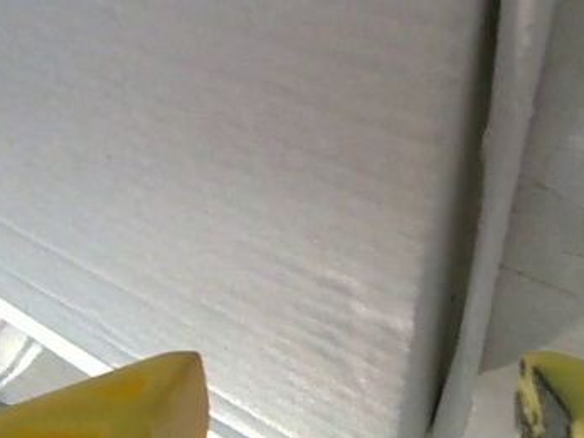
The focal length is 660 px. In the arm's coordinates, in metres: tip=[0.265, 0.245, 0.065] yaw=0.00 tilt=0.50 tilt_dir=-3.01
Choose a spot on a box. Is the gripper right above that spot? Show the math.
Box: pixel (191, 63)
Spot straight below the gripper: (405, 315)
Gap right in the image ≈ -0.038 m
Gap up in the image ≈ 0.036 m
Image right, in the arm's axes = (cos(yaw), sin(yaw)) = (cos(0.00), sin(0.00)) = (1.000, 0.000)
Image up, in the arm's axes = (-sin(yaw), cos(yaw)) = (0.000, 1.000)
Move = gap right × image right + gap up × image up = -0.038 × (1.000, 0.000) + 0.036 × (0.000, 1.000) = (-0.038, 0.036) m
New position = tip + move = (0.265, 0.245) + (-0.038, 0.036) = (0.227, 0.281) m
Distance to move = √((-0.038)² + 0.036²) = 0.052 m
Lined up (within 0.02 m)? 0.052 ≥ 0.02, so no
